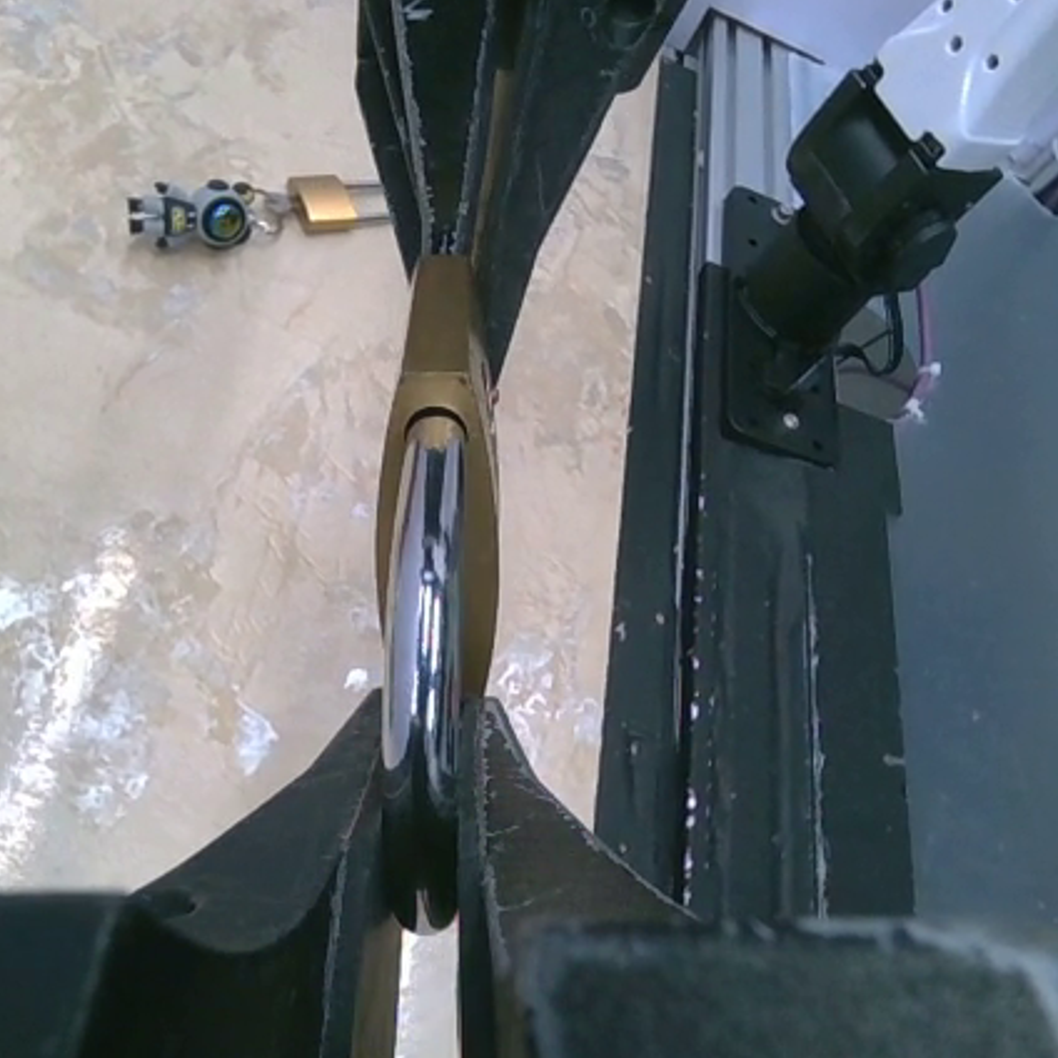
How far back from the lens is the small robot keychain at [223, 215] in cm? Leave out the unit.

44.2

